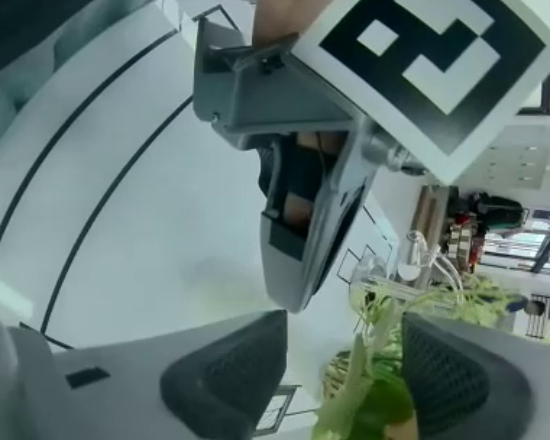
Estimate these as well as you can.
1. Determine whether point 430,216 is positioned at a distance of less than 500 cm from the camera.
Yes.
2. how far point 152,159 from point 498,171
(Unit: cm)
359.4 cm.
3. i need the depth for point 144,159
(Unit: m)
0.243 m.
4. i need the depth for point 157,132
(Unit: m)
0.245 m.
